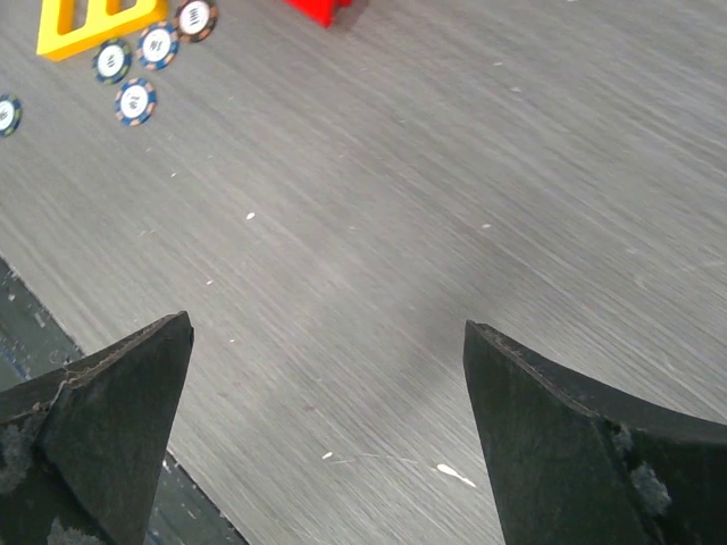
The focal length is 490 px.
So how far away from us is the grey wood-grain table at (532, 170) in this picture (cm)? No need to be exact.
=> The grey wood-grain table at (532, 170) sits about 32cm away.
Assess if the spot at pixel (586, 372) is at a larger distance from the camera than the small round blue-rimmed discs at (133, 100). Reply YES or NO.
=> NO
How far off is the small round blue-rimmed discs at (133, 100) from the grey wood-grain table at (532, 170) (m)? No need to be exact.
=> I'd say 0.33m.
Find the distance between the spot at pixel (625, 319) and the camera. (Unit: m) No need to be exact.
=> 0.31m, roughly.
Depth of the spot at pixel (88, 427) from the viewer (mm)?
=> Roughly 86mm.
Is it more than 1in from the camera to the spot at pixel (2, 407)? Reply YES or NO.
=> YES
